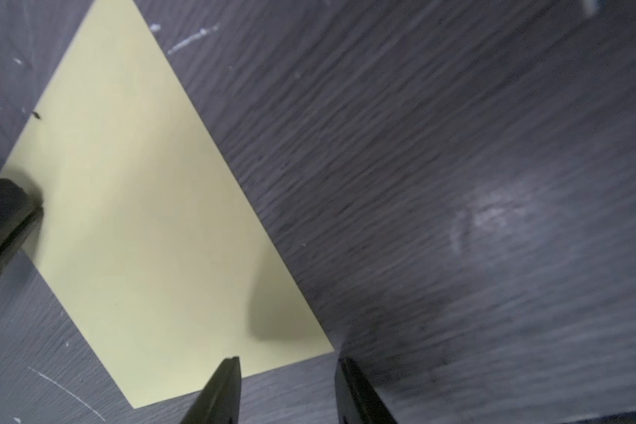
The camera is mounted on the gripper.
### Give the fingertip-relative position of the pale yellow paper sheet at x=154, y=255, gripper frame. Report lengths in cm. Use signs: + is left and up and forward.
(+6.2, +2.8, +3.1)

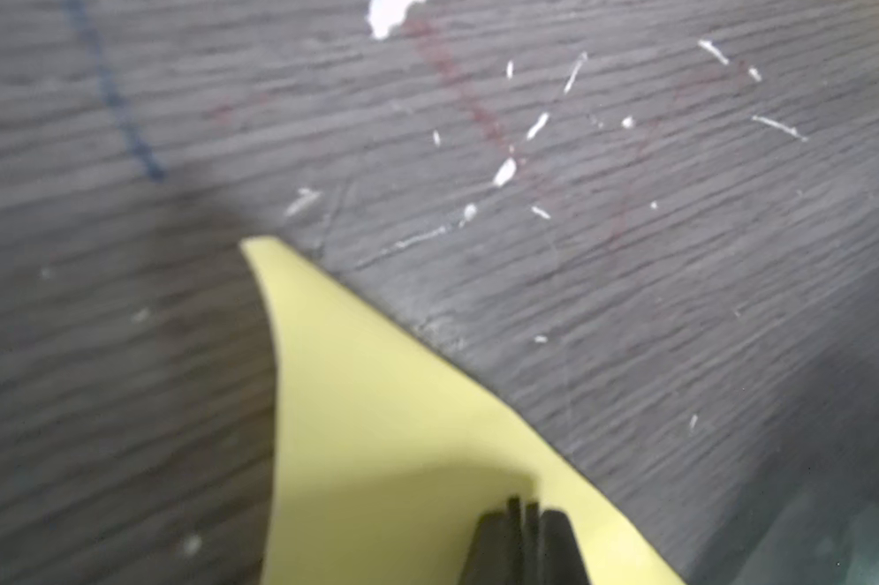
### Give the fingertip-relative position of the yellow paper at x=403, y=452, gripper frame. Report lengths in cm. Positive means left and up and forward.
(+1.4, +2.3, -0.1)

